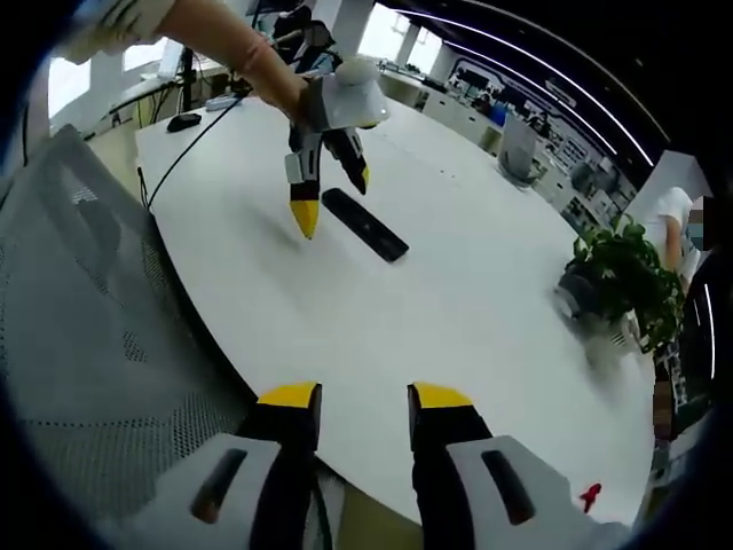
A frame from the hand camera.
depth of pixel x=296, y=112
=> Roughly 20.9 cm from the viewpoint.
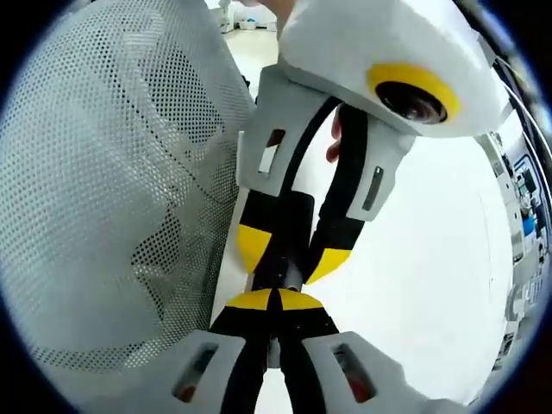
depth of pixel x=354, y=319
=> Roughly 13.2 cm from the viewpoint.
